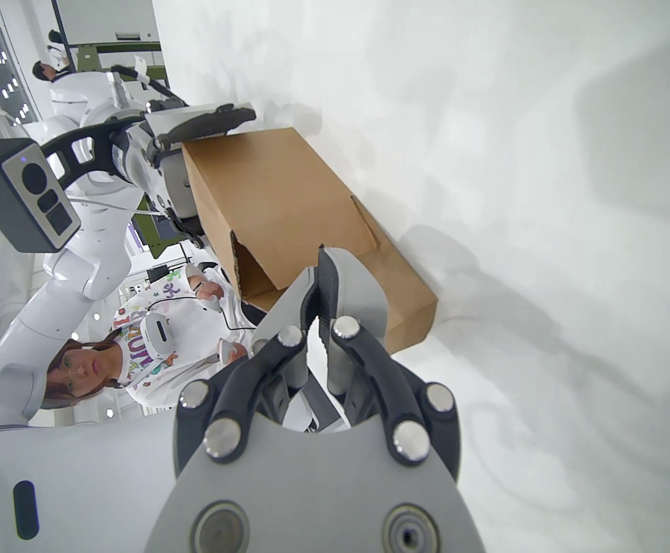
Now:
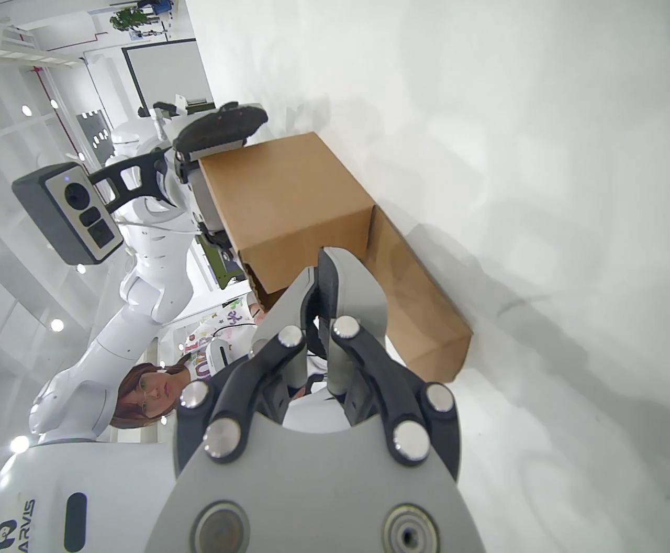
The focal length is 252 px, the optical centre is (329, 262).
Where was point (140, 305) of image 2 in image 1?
[69, 280]
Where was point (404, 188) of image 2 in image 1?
[387, 216]
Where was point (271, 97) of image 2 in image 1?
[250, 82]
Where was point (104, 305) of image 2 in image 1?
[2, 269]
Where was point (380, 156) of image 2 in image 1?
[368, 184]
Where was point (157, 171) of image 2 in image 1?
[113, 144]
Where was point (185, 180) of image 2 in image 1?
[157, 165]
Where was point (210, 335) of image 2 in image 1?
[143, 309]
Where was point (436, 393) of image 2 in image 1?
on the gripper
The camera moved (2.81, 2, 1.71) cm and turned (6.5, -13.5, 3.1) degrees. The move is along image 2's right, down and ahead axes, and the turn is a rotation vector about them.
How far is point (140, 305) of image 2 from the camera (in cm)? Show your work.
In image 1: (69, 280)
Lens distortion: too large to triangulate
Estimated depth ≈ 47.3 cm
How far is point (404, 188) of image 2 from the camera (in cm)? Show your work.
In image 1: (387, 216)
Lens distortion: small
With the camera's turn undone = (387, 216) rotated by (-6.5, 13.5, -3.1) degrees = (451, 238)
Shift in y = 238 - 188 = 50 px
Pixels from centre = 238 - 262 = -24 px
Depth = (focal length × move down - pixels from centre × move ahead) / shift = (252 × 2 - (-24) × 1.71) / 50 = (504 - (-41.04)) / 50 = 545.04 / 50 = 10.9 cm
